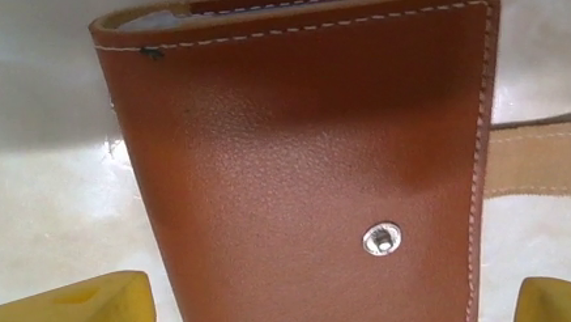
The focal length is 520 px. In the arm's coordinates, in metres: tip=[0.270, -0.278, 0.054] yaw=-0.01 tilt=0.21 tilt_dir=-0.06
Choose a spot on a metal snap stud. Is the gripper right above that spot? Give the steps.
Metal snap stud: pixel (380, 240)
Going straight down, the gripper lands at: (317, 233)
Error right in the picture ≈ 0.014 m
Error up in the picture ≈ -0.004 m
Picture right, in the arm's axes = (cos(yaw), sin(yaw)) = (cos(-0.01), sin(-0.01)) = (1.000, -0.010)
Picture up, in the arm's axes = (-sin(yaw), cos(yaw)) = (0.010, 1.000)
Move = error right · picture right + error up · picture up = 0.014 · (1.000, -0.010) + (-0.004) · (0.010, 1.000) = (0.014, -0.004) m
Target = tip + move = (0.270, -0.278) + (0.014, -0.004) = (0.284, -0.282) m
Distance to move = √(0.014² + (-0.004)²) = 0.015 m
Lined up (within 0.02 m)? 0.015 < 0.02, so yes
